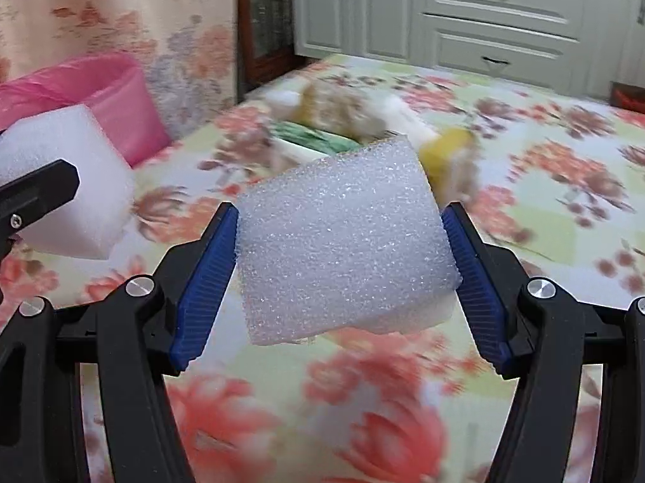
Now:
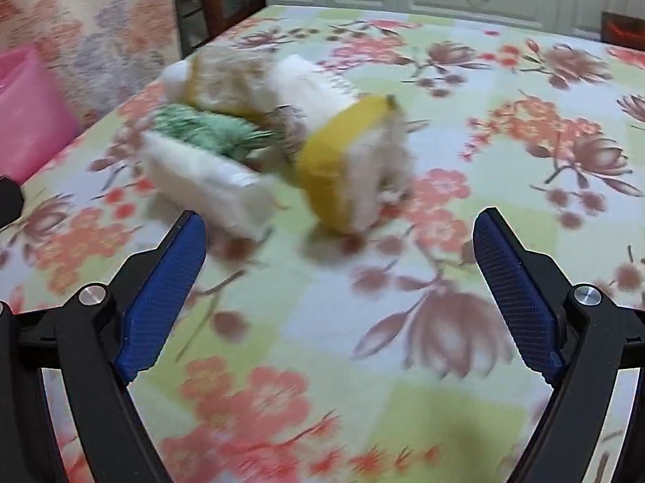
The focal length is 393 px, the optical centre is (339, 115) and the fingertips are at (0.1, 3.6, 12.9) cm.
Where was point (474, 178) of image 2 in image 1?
[517, 193]
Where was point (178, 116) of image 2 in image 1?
[296, 132]
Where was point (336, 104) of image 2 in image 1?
[425, 134]
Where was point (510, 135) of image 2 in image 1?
[540, 167]
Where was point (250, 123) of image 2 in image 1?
[355, 142]
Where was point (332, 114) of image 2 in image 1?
[425, 140]
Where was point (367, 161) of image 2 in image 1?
[459, 170]
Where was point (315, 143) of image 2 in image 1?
[426, 154]
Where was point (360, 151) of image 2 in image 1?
[456, 161]
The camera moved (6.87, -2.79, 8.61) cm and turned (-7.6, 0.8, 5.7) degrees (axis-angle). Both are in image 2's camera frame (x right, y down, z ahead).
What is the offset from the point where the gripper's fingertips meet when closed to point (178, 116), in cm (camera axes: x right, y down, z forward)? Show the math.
In image 1: (296, 132)
Lens distortion: too large to triangulate
Depth by eye ≈ 26.1 cm
Right of the camera ≈ -11.4 cm
Down from the camera ≈ 0.1 cm
Offset = (right, down, depth) − fingertips = (-11.4, 0.1, 26.1) − (0.1, 3.6, 12.9) = (-11.5, -3.5, 13.2) cm
Is that point where the fingertips would close? no
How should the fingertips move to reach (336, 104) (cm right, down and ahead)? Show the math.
In image 1: (425, 134)
Lens distortion: small
With the camera's turn undone = (425, 134) rotated by (7.6, -0.8, -5.7) degrees = (418, 73)
Disparity in x = 418 − 336 = 82 px
Pixels from centre = 418 − 339 = 79 px
Depth = (focal length × move right − pixels from centre × move ahead) / disparity = (393 × 6.87 − 79 × 8.61) / 82 = (2699.91 − 680.19) / 82 = 2019.72 / 82 = 24.6 cm
Right of the camera = (x − centre x) × depth / focal length = (336 − 339) × 24.6 / 393 = -0.2 cm
Down from the camera = (y − centre y) × depth / focal length = (104 − 115) × 24.6 / 393 = -0.7 cm
Offset = (right, down, depth) − fingertips = (-0.2, -0.7, 24.6) − (0.1, 3.6, 12.9) = (-0.3, -4.3, 11.7) cm
Is that point where the fingertips would close? no
